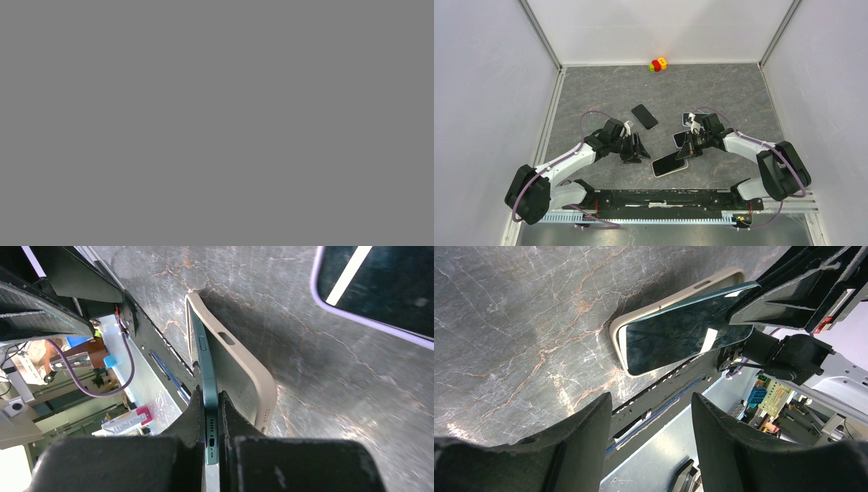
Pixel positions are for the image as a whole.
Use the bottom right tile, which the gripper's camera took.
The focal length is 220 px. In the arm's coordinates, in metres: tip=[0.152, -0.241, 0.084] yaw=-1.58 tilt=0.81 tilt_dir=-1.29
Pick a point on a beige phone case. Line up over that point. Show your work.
Beige phone case: at (674, 297)
Where the gripper would land: (587, 351)
Offset right in the image ~ 0.077 m
Offset up in the image ~ 0.036 m
Image right, in the arm's axes = (cos(yaw), sin(yaw)) = (cos(-1.58), sin(-1.58)) = (-0.009, -1.000)
Image up, in the arm's axes = (-sin(yaw), cos(yaw)) = (1.000, -0.009)
Move = offset right * image right + offset up * image up = 0.077 * (-0.009, -1.000) + 0.036 * (1.000, -0.009) = (0.035, -0.077) m
Target = tip + move = (0.152, -0.241) + (0.035, -0.077) = (0.187, -0.318) m
Length of the move = sqrt(0.035**2 + (-0.077)**2) = 0.085 m
Lined up already (within 0.02 m)? 0.085 >= 0.02, so no
